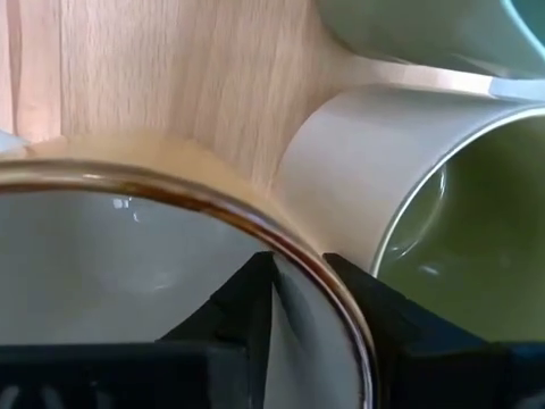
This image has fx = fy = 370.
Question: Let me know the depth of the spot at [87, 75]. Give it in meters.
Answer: Roughly 0.140 meters.

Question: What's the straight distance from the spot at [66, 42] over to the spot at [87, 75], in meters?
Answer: Around 0.013 meters.

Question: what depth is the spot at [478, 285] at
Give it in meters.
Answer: 0.151 meters from the camera.

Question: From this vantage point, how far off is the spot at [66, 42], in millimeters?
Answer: It's roughly 134 millimeters from the lens.

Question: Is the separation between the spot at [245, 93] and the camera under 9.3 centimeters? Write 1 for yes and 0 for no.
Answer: 0

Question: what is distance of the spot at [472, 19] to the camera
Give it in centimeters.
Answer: Maybe 8.0 centimeters.

